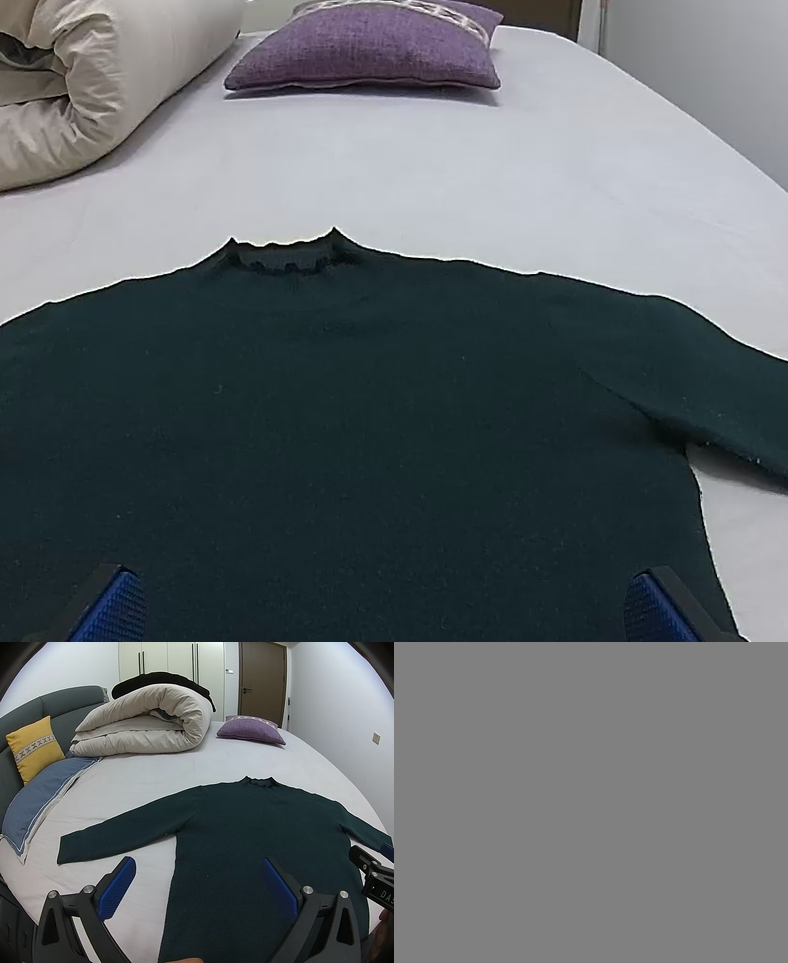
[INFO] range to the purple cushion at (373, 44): 39.7 inches.
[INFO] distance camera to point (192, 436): 15.3 inches.
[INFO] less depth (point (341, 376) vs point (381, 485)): Point (381, 485).
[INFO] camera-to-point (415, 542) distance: 13.2 inches.
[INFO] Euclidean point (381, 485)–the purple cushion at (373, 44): 35.3 inches.
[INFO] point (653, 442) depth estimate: 16.2 inches.
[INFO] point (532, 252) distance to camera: 25.9 inches.
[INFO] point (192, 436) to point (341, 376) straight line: 4.9 inches.
